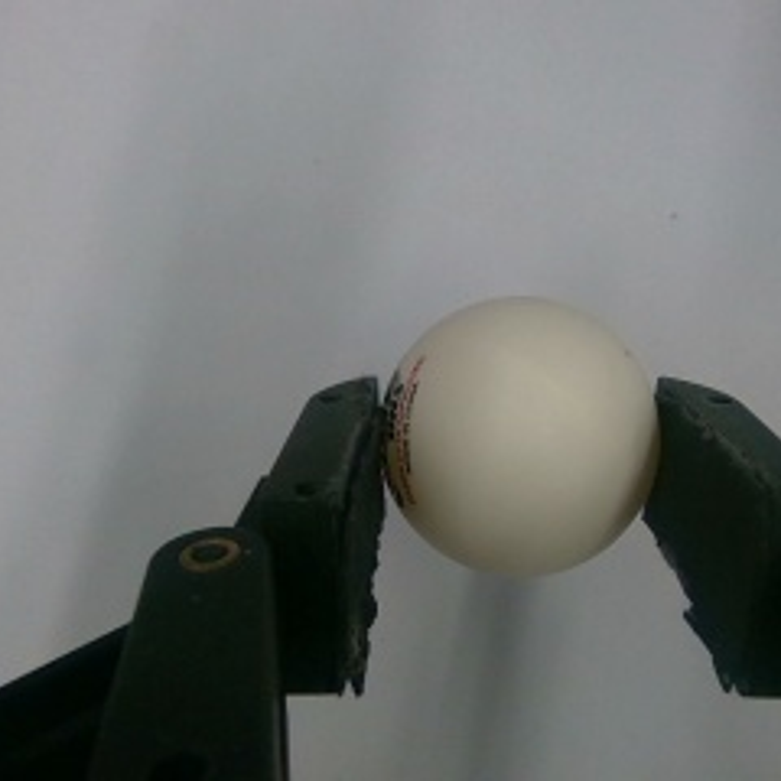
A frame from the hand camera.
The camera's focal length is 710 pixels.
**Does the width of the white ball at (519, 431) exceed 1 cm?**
yes

